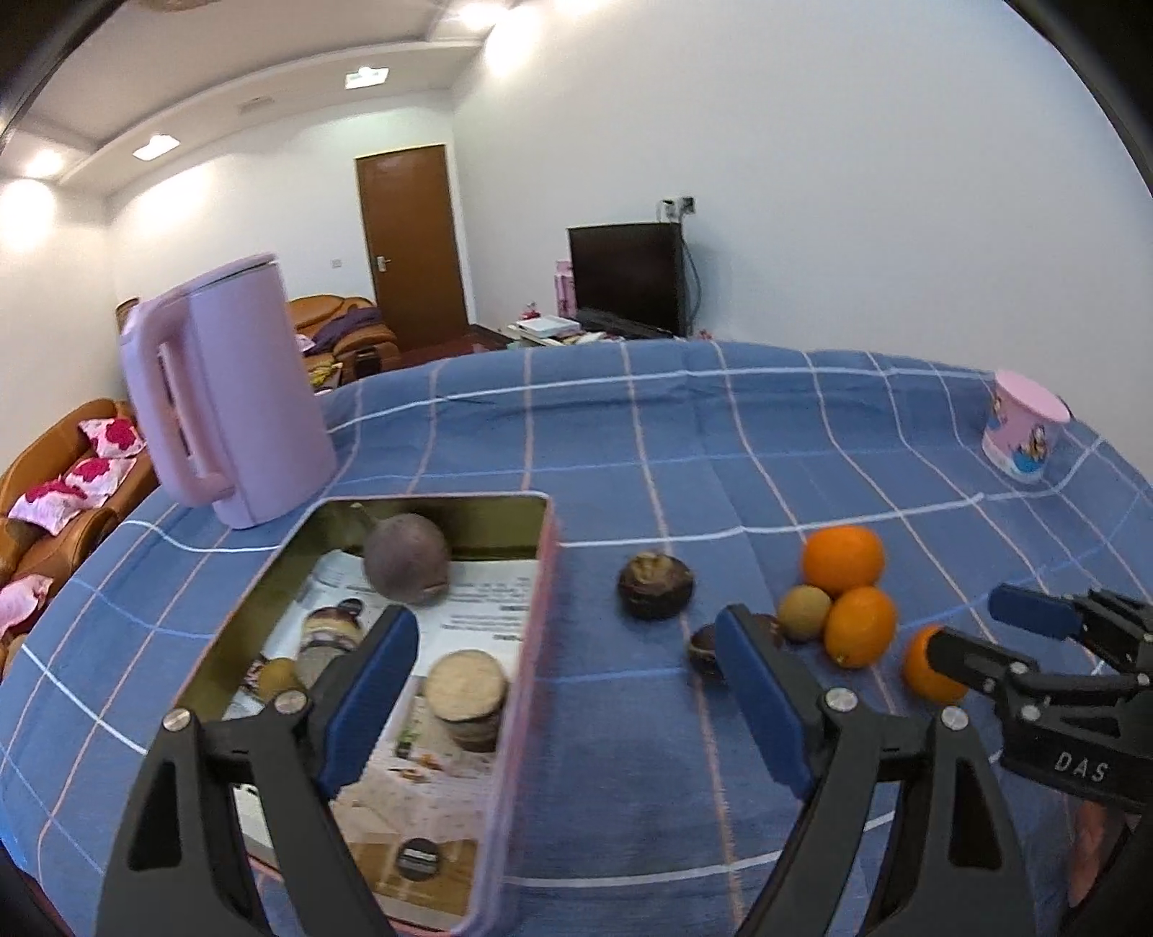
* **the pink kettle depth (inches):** 10.5
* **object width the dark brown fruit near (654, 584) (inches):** 1.5
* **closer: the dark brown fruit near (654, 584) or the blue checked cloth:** blue checked cloth
